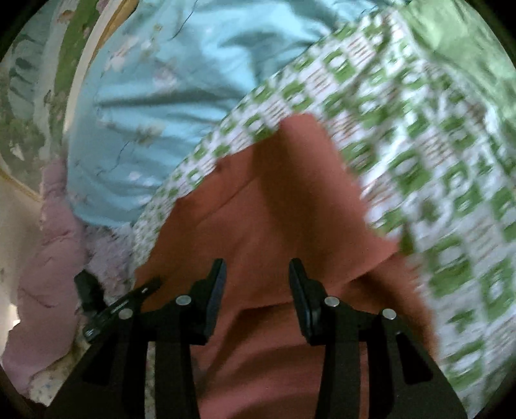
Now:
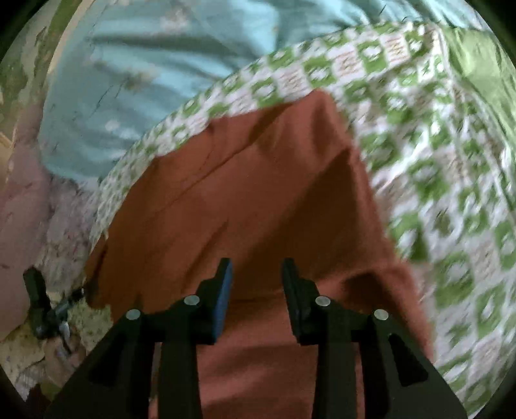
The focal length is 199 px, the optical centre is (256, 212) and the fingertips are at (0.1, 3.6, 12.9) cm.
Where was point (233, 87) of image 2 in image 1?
[229, 128]
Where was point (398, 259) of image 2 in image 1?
[390, 255]
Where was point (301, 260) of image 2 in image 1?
[307, 266]
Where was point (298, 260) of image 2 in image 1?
[304, 263]
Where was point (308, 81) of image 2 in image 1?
[290, 108]
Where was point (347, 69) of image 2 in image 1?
[320, 86]
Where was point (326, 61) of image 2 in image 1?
[300, 84]
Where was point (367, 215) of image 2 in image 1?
[356, 220]
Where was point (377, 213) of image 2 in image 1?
[364, 217]
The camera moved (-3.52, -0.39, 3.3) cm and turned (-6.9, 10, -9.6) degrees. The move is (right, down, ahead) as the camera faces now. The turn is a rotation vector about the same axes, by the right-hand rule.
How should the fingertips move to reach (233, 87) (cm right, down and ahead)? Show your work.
Same point in image 1: (229, 128)
Lens distortion: too large to triangulate
Depth ≈ 24.4 cm
Right of the camera ≈ -3.3 cm
Down from the camera ≈ -18.0 cm
Offset = (right, down, depth) - fingertips = (-3.3, -18.0, 24.4) - (0.1, 3.6, 12.9) = (-3.4, -21.6, 11.5) cm
Between the fingers? no
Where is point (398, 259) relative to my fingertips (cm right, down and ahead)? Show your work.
Same point in image 1: (390, 255)
Lens distortion: too large to triangulate
Depth ≈ 11.3 cm
Right of the camera ≈ 10.3 cm
Down from the camera ≈ 3.4 cm
Offset = (right, down, depth) - fingertips = (10.3, 3.4, 11.3) - (0.1, 3.6, 12.9) = (10.2, -0.2, -1.6) cm
Between the fingers? no
